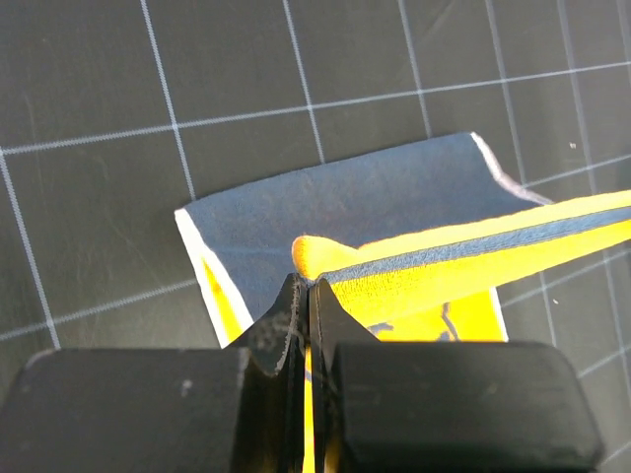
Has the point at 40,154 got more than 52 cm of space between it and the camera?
No

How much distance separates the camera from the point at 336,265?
0.155 m

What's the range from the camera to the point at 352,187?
0.320 m

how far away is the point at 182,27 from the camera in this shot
0.273 m

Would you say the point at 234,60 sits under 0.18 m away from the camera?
No

